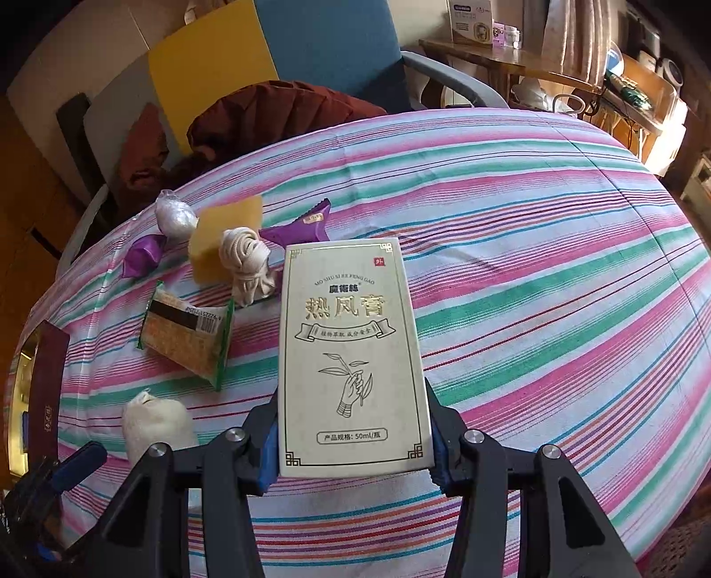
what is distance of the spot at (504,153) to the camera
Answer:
about 23.5 centimetres
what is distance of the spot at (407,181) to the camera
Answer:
about 22.9 centimetres
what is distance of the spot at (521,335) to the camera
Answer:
about 14.8 centimetres
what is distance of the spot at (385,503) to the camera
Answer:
about 11.6 centimetres
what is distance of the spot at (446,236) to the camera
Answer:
about 19.3 centimetres
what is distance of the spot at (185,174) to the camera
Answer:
about 49.7 centimetres
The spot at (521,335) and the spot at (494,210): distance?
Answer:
about 11.3 centimetres
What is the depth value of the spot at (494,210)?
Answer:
about 19.9 centimetres
